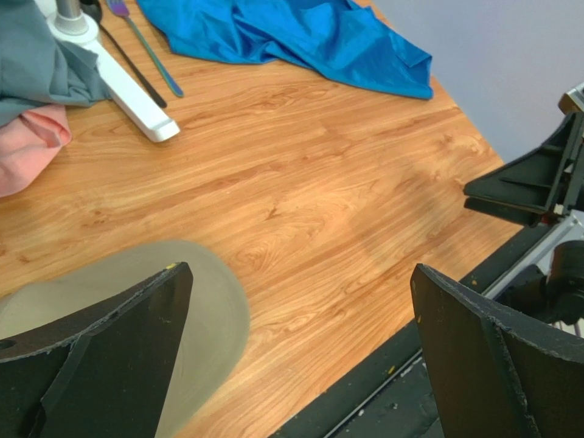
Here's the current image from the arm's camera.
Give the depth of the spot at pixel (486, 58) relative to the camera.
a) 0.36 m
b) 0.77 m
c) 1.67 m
b) 0.77 m
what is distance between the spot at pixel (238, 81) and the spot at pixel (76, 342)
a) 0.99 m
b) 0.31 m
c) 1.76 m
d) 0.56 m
d) 0.56 m
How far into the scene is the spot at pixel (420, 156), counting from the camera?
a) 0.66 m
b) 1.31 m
a) 0.66 m
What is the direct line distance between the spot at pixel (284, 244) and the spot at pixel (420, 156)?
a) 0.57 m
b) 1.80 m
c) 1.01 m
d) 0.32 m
d) 0.32 m
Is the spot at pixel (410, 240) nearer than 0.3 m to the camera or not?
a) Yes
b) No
b) No
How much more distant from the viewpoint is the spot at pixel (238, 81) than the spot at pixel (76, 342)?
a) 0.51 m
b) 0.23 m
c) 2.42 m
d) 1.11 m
a) 0.51 m
